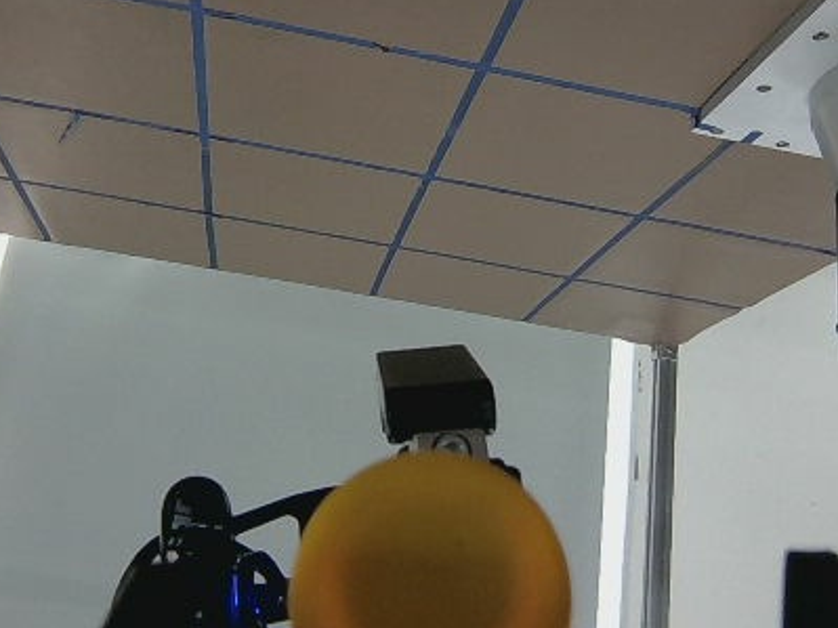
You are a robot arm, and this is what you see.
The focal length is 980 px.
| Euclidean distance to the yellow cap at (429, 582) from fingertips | 0.8 cm |
